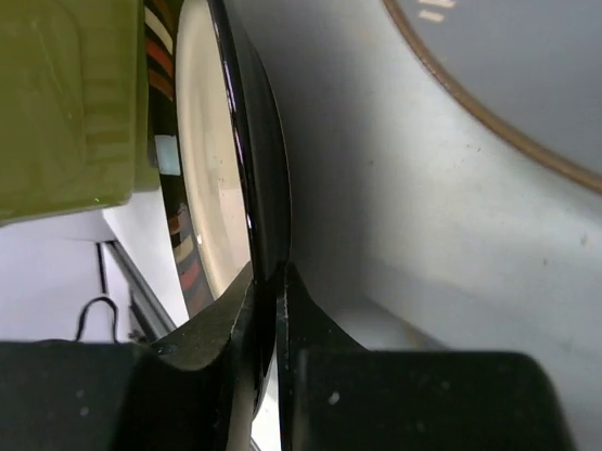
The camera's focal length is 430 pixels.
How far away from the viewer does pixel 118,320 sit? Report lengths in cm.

around 68 centimeters

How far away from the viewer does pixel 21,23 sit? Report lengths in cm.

around 23 centimeters

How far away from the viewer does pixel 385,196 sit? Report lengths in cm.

around 15 centimeters

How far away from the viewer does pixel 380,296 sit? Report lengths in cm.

around 16 centimeters

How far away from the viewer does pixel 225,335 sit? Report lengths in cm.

around 8 centimeters

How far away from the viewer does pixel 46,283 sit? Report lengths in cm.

around 71 centimeters

